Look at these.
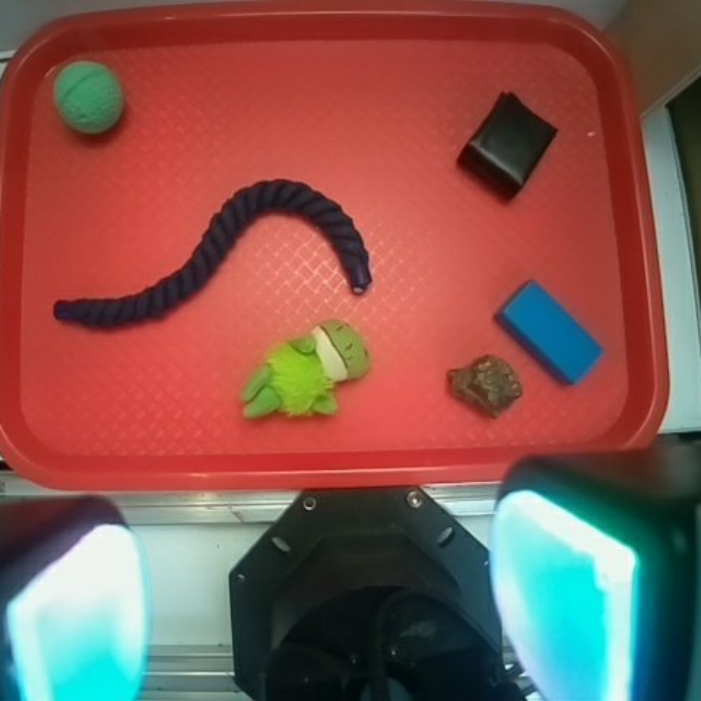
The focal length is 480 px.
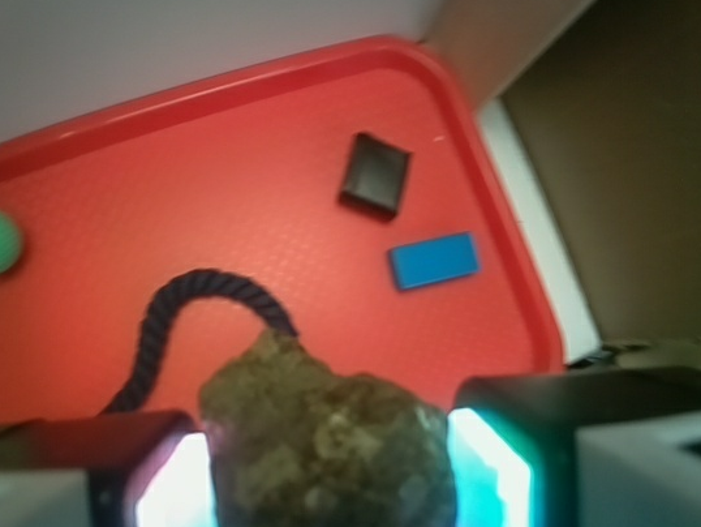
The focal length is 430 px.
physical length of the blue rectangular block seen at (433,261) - 0.061 m.
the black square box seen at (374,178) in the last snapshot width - 0.041 m.
